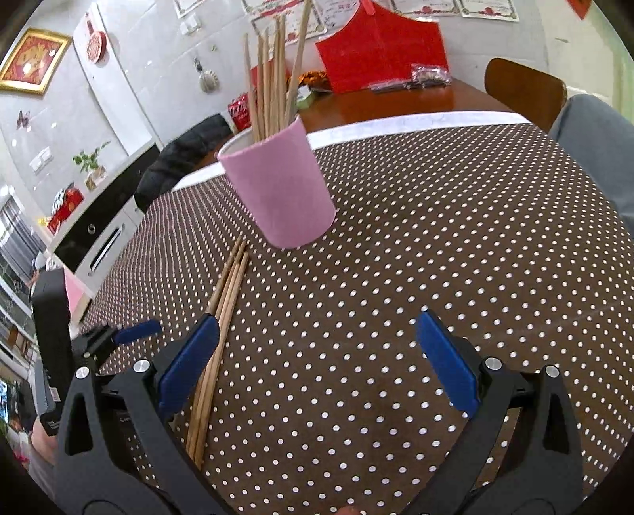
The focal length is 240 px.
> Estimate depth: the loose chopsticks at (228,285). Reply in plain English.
That's 23.6 centimetres.
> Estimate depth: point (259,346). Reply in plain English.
That's 17.7 centimetres.
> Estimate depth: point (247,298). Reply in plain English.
That's 21.6 centimetres.
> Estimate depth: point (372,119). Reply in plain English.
That's 42.7 centimetres.
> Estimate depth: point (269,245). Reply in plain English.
That's 26.0 centimetres.
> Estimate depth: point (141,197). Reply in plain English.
That's 57.2 centimetres.
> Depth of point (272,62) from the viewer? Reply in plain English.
Depth: 19.5 centimetres.
